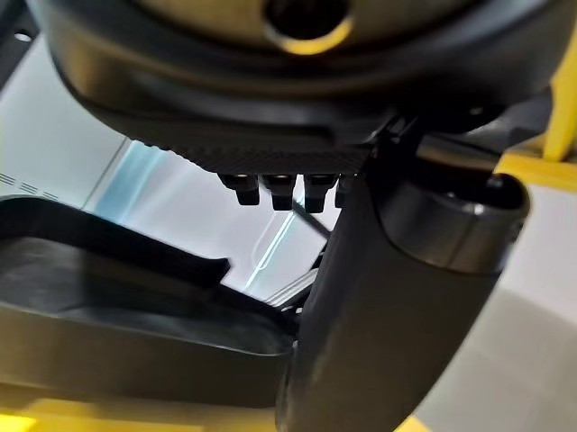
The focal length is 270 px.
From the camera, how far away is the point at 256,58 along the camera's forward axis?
4.5 centimetres

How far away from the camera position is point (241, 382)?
0.116 metres

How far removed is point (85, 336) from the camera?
3.85 inches

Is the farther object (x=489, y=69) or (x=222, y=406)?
(x=222, y=406)

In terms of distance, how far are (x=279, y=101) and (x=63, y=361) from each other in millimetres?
116

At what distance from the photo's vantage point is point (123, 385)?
104 mm

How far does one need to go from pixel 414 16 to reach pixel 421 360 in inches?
2.80

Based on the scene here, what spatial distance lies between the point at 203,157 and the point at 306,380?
0.072 metres

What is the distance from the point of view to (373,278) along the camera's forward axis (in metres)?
0.062

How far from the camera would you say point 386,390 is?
3.00 inches

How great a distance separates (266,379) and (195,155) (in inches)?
3.77

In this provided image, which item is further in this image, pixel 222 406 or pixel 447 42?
pixel 222 406

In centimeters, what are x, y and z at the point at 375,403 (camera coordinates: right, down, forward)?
(2.1, 5.1, 8.0)

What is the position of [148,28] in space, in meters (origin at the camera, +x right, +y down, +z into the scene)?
(-0.024, -0.031, 0.042)

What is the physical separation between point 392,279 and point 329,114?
0.121 ft

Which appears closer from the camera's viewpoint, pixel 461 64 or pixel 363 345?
pixel 461 64

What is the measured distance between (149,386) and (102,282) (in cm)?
6.6

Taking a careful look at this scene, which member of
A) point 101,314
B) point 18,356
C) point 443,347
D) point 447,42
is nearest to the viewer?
point 447,42

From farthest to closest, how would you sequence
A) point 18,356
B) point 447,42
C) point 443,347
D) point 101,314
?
point 101,314, point 18,356, point 443,347, point 447,42

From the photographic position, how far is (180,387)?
0.366ft

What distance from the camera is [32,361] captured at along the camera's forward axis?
9.3cm

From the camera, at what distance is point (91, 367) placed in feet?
0.325

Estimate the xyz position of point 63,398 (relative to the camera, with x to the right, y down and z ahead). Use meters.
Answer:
(-0.086, 0.061, 0.098)
